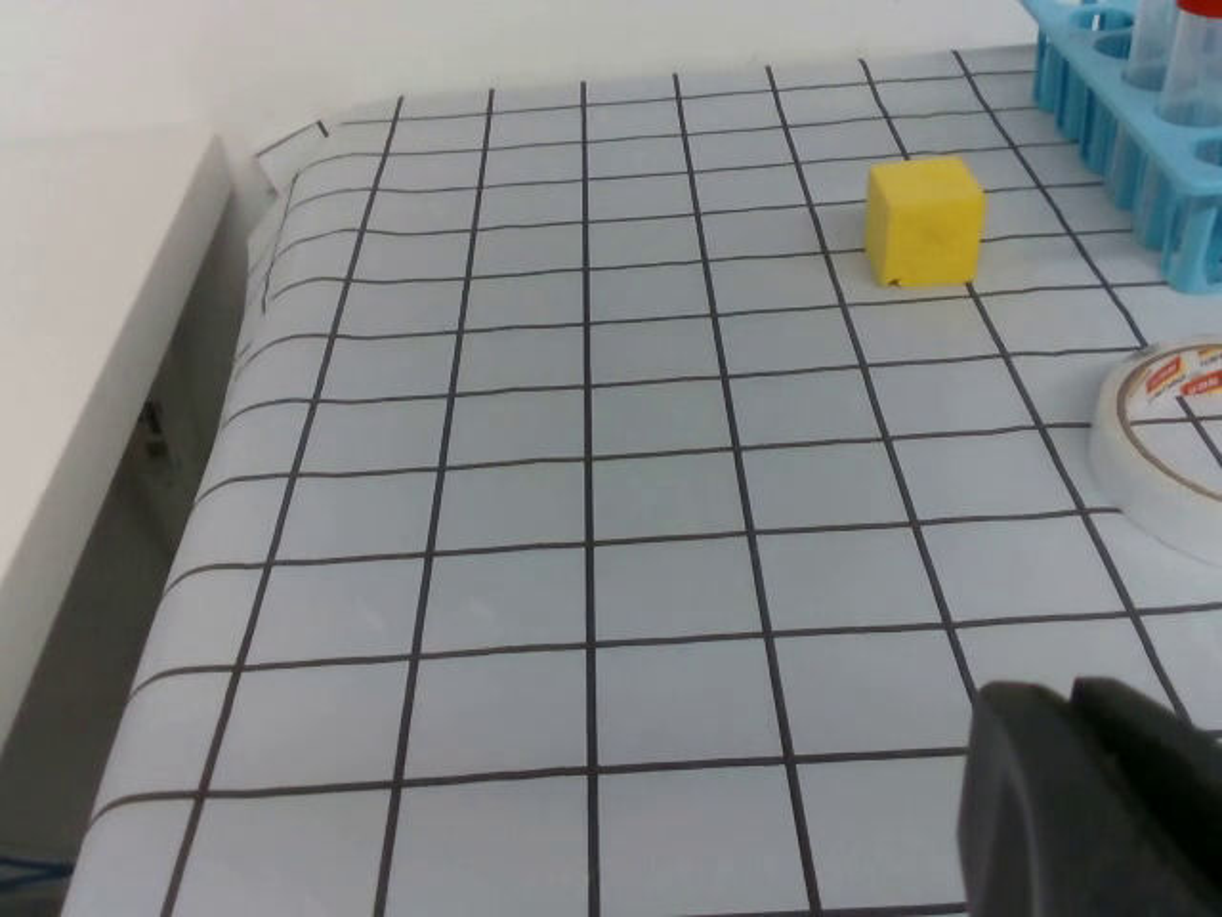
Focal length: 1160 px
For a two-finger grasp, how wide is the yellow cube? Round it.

about 5 cm

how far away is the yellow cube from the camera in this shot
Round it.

about 45 cm

